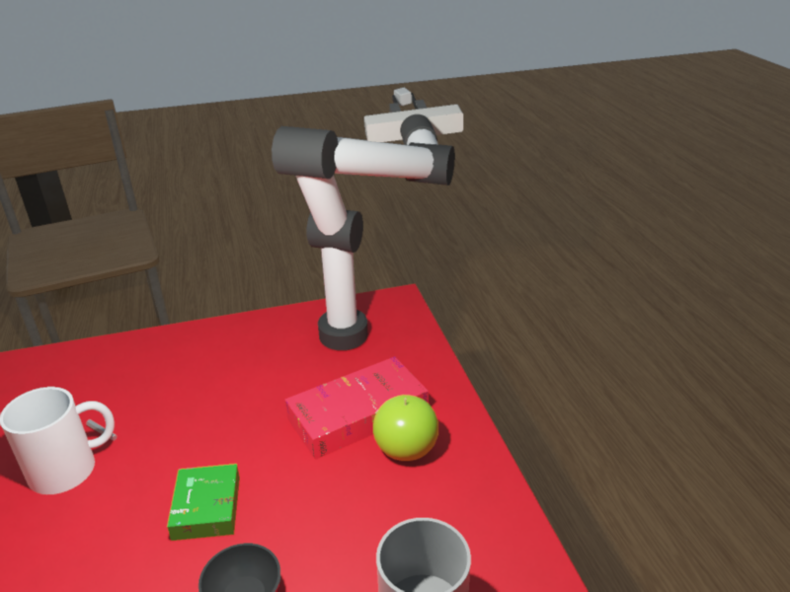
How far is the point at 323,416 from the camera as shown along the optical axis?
0.920 m

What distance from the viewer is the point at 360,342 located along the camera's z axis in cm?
109.9

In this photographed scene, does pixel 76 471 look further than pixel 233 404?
No

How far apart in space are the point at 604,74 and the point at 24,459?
5233mm

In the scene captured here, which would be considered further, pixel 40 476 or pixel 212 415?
pixel 212 415

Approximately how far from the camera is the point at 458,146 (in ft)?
13.591

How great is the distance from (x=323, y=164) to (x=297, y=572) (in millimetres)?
470

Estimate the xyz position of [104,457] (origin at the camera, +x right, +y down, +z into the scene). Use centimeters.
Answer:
(-38.0, 21.1, 91.8)

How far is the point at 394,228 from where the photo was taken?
3304 millimetres

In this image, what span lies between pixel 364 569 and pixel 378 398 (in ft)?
0.792

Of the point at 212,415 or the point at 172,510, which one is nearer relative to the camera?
the point at 172,510

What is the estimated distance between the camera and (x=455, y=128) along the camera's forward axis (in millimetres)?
1172

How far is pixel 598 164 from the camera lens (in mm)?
3883

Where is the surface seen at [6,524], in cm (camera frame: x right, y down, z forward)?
(-46.0, 27.1, 83.1)

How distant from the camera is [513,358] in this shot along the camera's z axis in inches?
97.40

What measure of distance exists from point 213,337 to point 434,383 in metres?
0.371

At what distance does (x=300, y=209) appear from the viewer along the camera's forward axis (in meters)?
3.488

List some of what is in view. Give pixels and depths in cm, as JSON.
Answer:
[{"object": "mug", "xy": [53, 445], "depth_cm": 83.3}]
